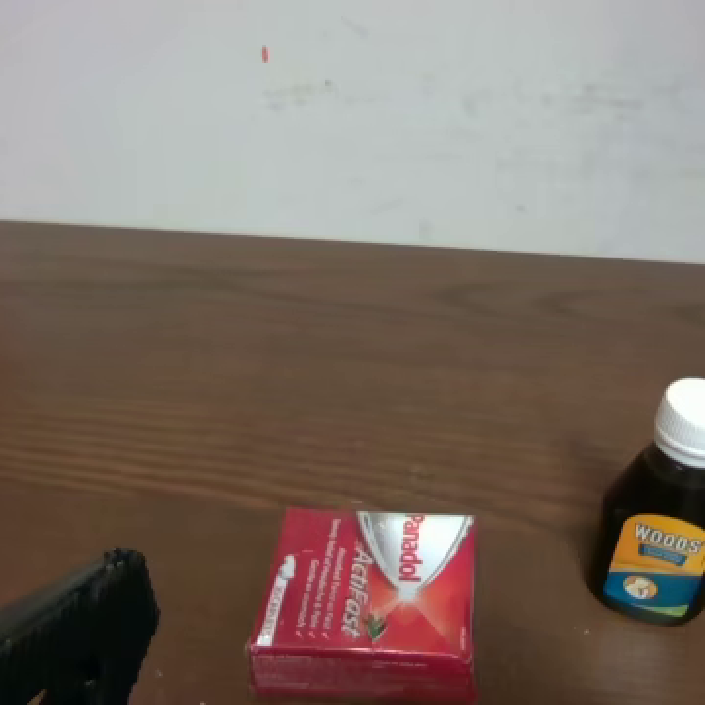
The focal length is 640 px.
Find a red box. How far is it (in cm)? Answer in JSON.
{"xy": [363, 635], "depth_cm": 23.8}
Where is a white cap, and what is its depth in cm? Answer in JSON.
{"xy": [702, 414], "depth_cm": 22.9}
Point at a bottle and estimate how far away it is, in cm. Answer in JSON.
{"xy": [666, 516], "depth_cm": 24.6}
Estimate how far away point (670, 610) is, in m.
0.274
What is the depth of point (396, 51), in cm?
53.5
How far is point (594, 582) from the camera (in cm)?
29.0
